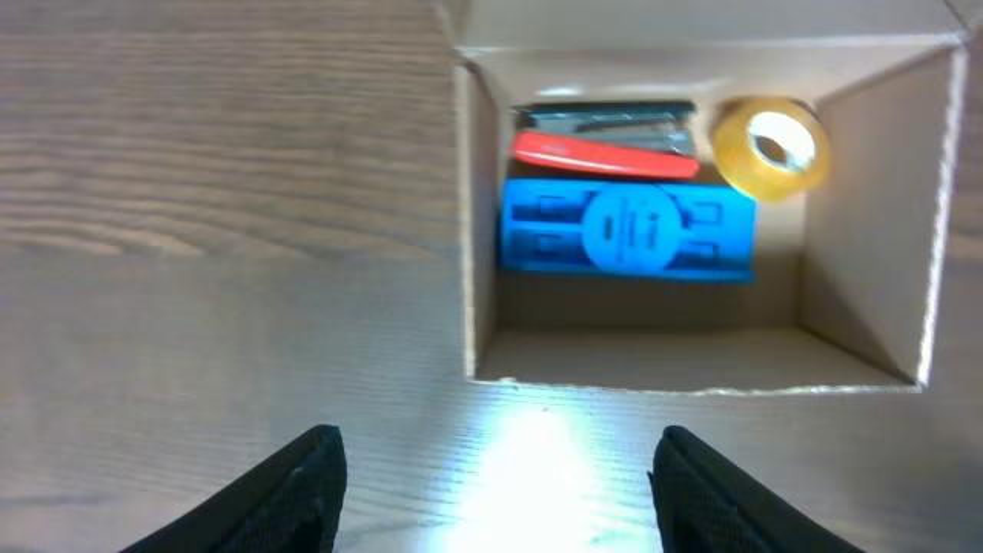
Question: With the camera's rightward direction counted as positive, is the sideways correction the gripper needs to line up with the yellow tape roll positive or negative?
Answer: positive

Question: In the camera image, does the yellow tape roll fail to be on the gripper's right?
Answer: no

